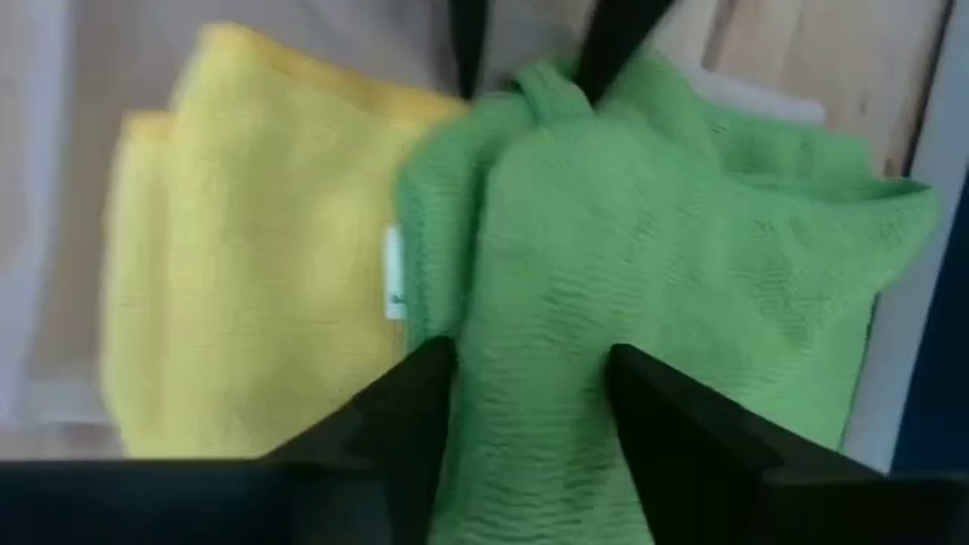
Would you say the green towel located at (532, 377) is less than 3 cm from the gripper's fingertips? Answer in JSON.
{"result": true}
